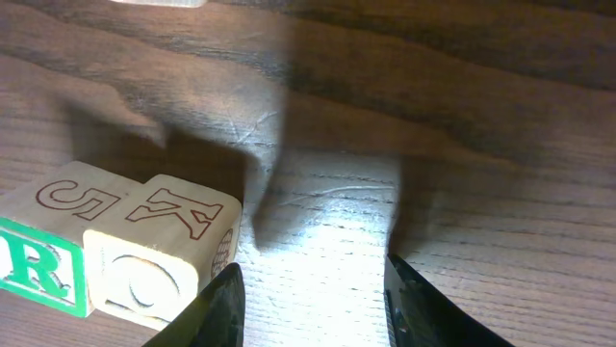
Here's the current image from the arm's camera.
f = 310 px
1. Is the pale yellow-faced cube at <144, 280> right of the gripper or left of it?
left
